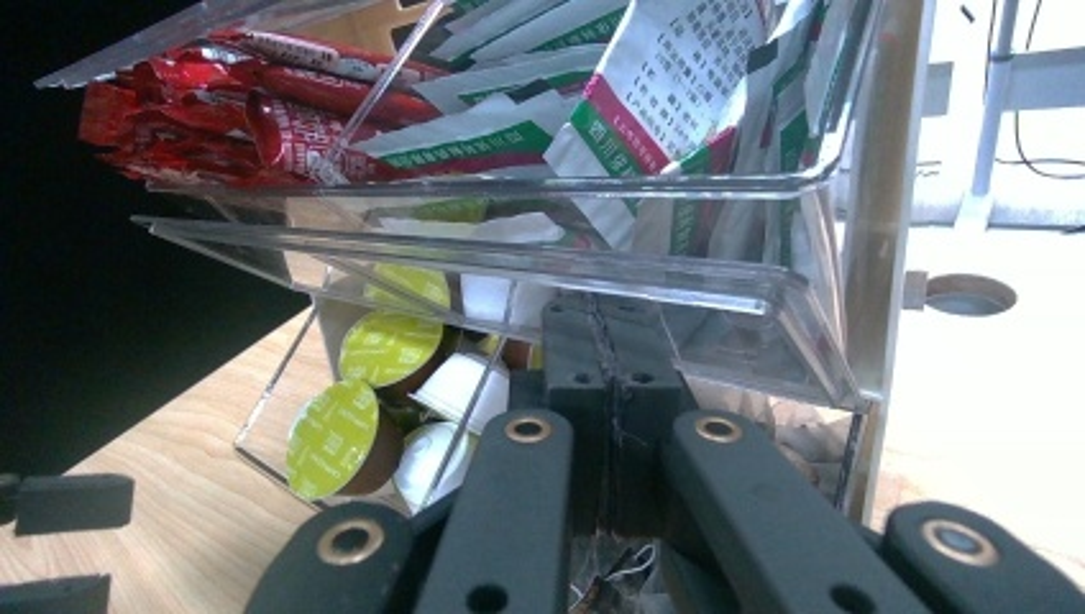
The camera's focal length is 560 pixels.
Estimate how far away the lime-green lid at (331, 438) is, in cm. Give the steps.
True size ≈ 5.3 cm
Edges: (298, 495), (365, 383)
Size in pixels = √((365 − 298)² + (495 − 383)²) = 131 px
Distance from the camera = focal length × true size ÷ size in pixels = 560 × 5.3 ÷ 131 = 22.7 cm
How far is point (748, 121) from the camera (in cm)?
10.7
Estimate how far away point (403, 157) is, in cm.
15.8
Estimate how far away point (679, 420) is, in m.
0.074
